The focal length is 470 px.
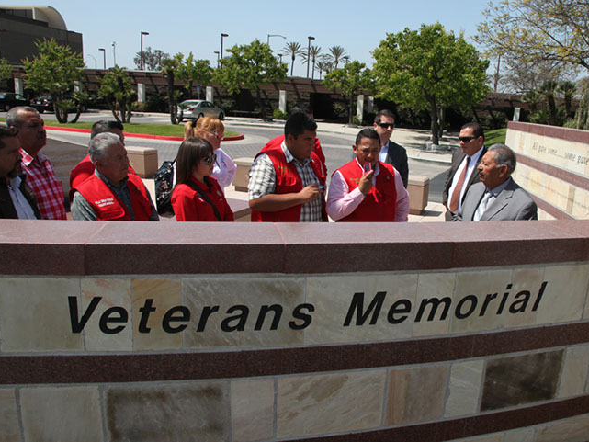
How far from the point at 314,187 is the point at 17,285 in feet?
6.10

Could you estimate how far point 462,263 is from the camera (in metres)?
2.56

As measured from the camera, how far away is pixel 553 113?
26285 millimetres

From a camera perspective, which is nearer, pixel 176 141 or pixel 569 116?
pixel 176 141

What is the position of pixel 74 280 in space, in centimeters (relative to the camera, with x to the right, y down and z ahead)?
(-101, 27, 214)

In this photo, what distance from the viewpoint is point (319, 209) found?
3.69 meters

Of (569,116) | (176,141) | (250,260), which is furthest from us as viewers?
(569,116)

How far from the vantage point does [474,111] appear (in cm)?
3990

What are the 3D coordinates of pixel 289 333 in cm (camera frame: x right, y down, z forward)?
(-2, 58, 242)

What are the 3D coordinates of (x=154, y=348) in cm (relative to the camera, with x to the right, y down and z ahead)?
(-69, 63, 229)

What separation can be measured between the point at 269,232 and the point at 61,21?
9272 centimetres

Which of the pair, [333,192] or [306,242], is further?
[333,192]

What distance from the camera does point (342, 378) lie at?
2544mm

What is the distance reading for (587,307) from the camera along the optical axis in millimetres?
2930

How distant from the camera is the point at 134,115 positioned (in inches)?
1592

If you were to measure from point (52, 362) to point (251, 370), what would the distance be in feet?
3.12

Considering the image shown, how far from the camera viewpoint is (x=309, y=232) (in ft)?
8.16

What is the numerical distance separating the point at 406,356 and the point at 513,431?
987mm

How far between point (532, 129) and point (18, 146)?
380 inches

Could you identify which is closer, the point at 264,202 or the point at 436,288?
the point at 436,288

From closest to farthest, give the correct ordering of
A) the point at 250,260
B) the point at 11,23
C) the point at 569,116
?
the point at 250,260 < the point at 569,116 < the point at 11,23

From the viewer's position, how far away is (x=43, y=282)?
2.12 meters

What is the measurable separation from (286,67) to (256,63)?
2927mm
